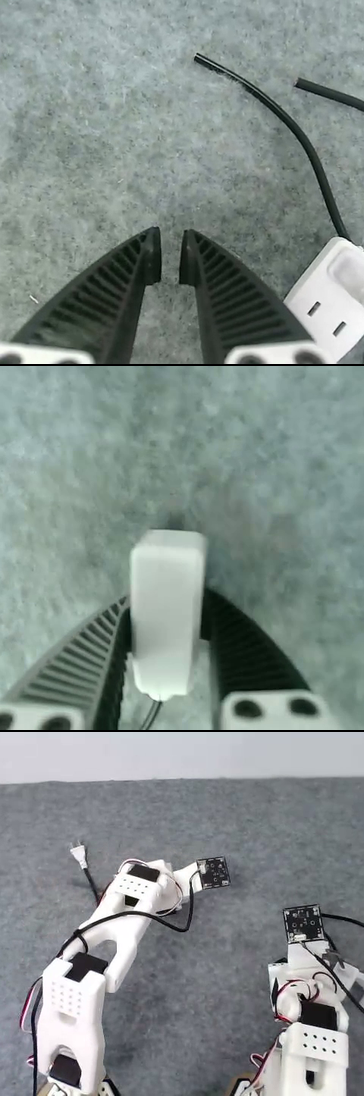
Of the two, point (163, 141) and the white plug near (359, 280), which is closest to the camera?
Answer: The white plug near (359, 280).
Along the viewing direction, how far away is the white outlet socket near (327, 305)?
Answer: Approx. 155 mm.
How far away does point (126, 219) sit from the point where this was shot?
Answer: Approx. 163 mm.
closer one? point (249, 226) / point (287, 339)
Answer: Point (287, 339).
